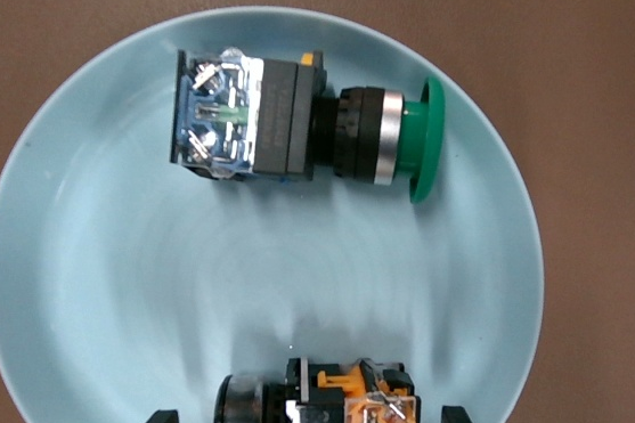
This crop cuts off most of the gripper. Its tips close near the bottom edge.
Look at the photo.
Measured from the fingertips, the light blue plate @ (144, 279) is 8.0 cm away.
